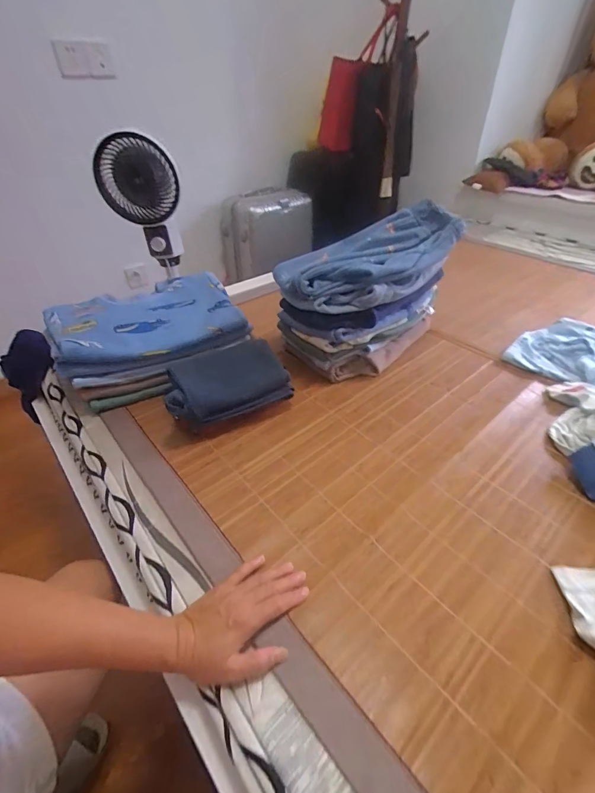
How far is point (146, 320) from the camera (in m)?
0.722
